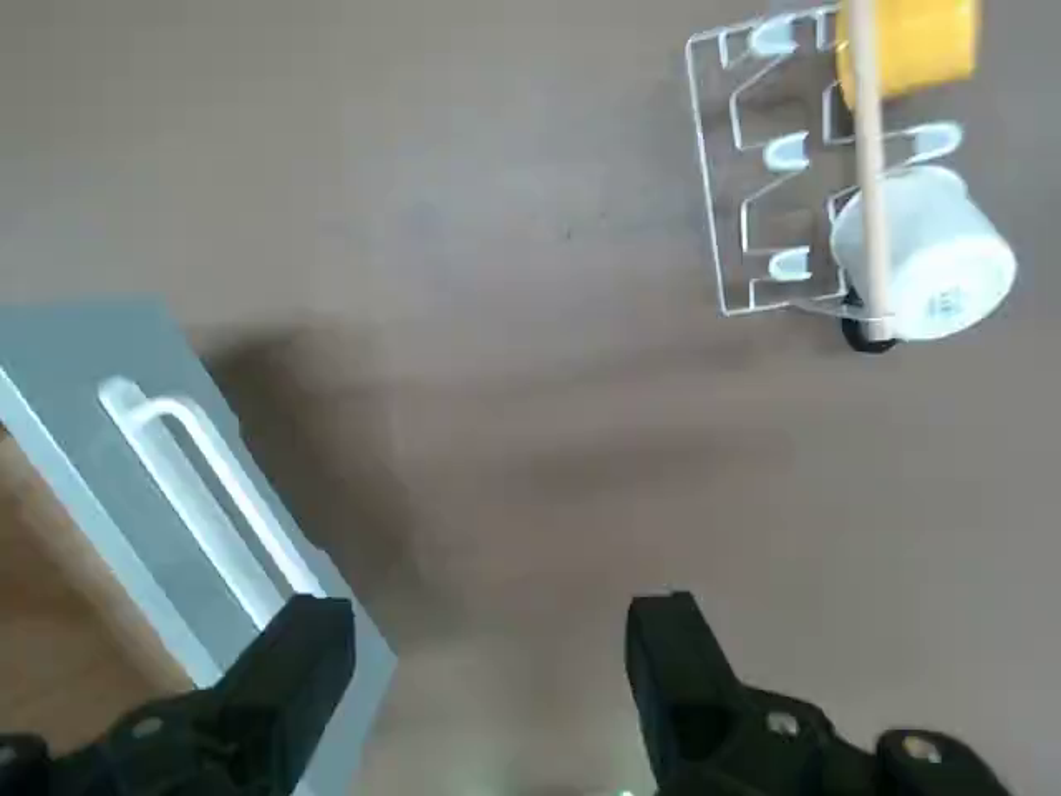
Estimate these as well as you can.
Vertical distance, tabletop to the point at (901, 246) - 6.1 inches
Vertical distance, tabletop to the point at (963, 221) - 5.7 inches
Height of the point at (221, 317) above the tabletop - 0.0 inches
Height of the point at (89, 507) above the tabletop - 12.0 inches
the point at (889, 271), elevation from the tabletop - 6.6 inches
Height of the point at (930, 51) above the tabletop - 6.0 inches
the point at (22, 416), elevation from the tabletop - 12.0 inches
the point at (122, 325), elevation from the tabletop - 8.4 inches
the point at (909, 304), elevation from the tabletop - 5.6 inches
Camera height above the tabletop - 22.9 inches
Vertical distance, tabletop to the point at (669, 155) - 0.0 inches
